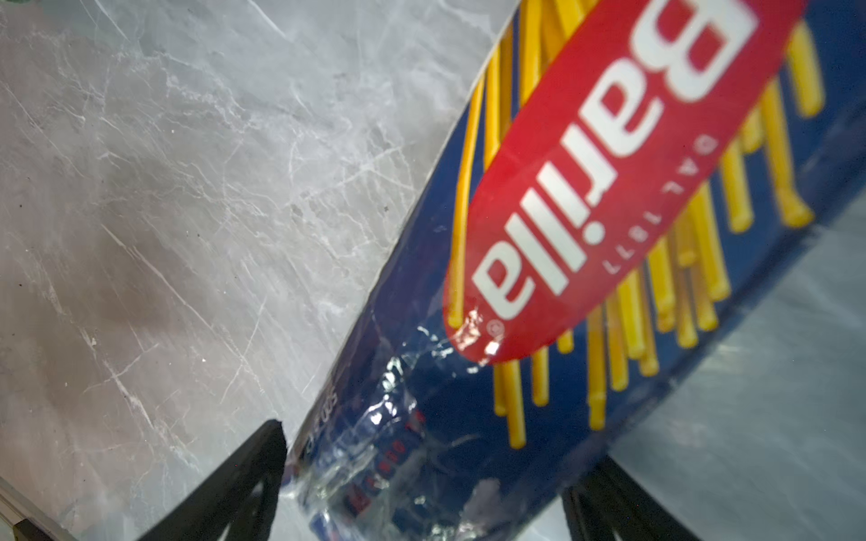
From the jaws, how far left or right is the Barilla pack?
From here, 4.0 centimeters to the right.
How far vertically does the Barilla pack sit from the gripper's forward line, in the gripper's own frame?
About 8.0 centimeters up.
